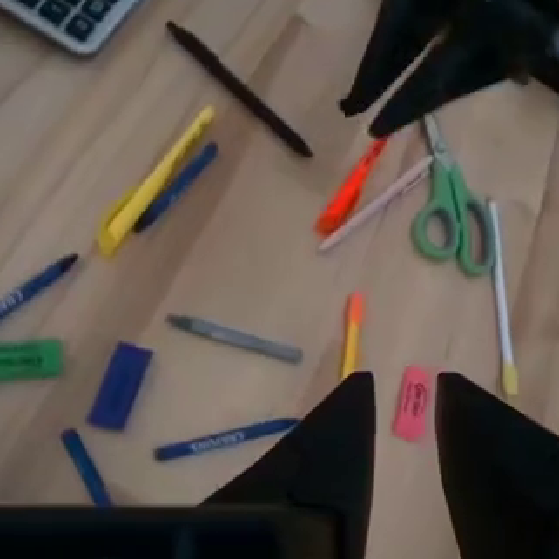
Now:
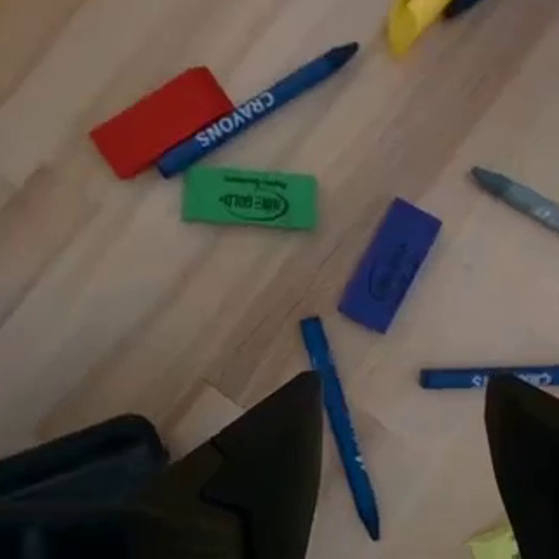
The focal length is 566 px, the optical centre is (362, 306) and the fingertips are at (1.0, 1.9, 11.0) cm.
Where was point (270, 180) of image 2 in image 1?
[26, 345]
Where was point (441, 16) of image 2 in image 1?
[132, 231]
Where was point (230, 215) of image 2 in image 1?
out of view
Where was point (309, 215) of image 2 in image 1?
[58, 363]
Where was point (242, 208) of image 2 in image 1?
[8, 366]
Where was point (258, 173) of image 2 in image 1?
[17, 342]
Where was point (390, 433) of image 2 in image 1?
[138, 497]
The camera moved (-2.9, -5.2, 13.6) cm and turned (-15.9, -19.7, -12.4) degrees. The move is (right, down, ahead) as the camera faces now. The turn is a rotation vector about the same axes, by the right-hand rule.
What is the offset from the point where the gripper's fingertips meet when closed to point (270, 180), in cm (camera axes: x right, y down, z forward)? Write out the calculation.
Match in image 1: (26, 345)
Lens distortion: small
With the camera's turn undone = (26, 345) rotated by (15.9, 19.7, 12.4) degrees = (261, 144)
Parallax in y = 144 - 180 = -36 px
Pixels from centre = 144 - 306 = -162 px
Depth = (focal length * move down - pixels from centre * move ahead) / parallax = (566 * (-5.2) - (-162) * 13.6) / (-36) = (-2943.2 - (-2203.2)) / (-36) = -740 / (-36) = 20.6 cm
Right of the camera = (x - centre x) * depth / focal length = (270 - 362) * 20.6 / 566 = -3.3 cm
Down from the camera = (y - centre y) * depth / focal length = (180 - 306) * 20.6 / 566 = -4.6 cm
Offset = (right, down, depth) - fingertips = (-3.3, -4.6, 20.6) - (1.0, 1.9, 11.0) = (-4.3, -6.5, 9.6) cm
Between the fingers? no
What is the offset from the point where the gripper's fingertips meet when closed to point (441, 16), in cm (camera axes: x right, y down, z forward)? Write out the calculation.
Match in image 1: (132, 231)
Lens distortion: small
With the camera's turn undone = (132, 231) rotated by (15.9, 19.7, 12.4) degrees = (366, 43)
Parallax in x = 366 - 441 = -75 px
Pixels from centre = 366 - 362 = 4 px
Depth = (focal length * move right - pixels from centre * move ahead) / parallax = (566 * (-2.9) - 4 * 13.6) / (-75) = (-1641.4 - 54.4) / (-75) = -1695.8 / (-75) = 22.6 cm
Right of the camera = (x - centre x) * depth / focal length = (441 - 362) * 22.6 / 566 = 3.2 cm
Down from the camera = (y - centre y) * depth / focal length = (16 - 306) * 22.6 / 566 = -11.6 cm
Offset = (right, down, depth) - fingertips = (3.2, -11.6, 22.6) - (1.0, 1.9, 11.0) = (2.2, -13.5, 11.6) cm
Between the fingers? no
